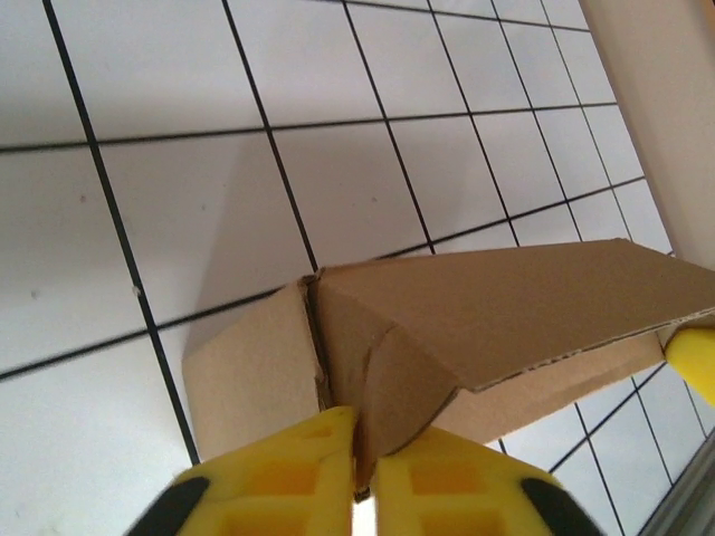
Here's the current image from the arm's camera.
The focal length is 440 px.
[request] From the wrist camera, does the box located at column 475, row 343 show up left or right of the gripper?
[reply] right
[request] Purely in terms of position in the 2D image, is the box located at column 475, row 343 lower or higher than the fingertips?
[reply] higher
